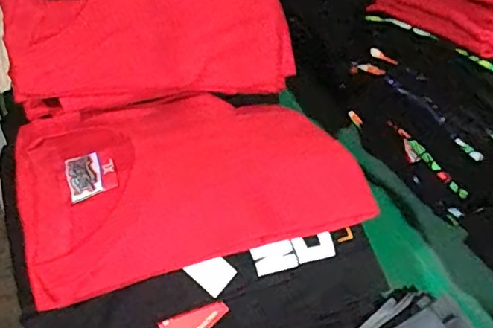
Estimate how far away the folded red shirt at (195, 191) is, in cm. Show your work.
Opposite edges: (23, 256), (356, 160)
Physical span ≈ 29.5 cm
Span in pixels = √((356 - 23)² + (256 - 160)²) = 347 px
Focal length ≈ 550 px
Depth = focal length · physical span / span in pixels = 550 · 29.5 / 347 = 46.8 cm
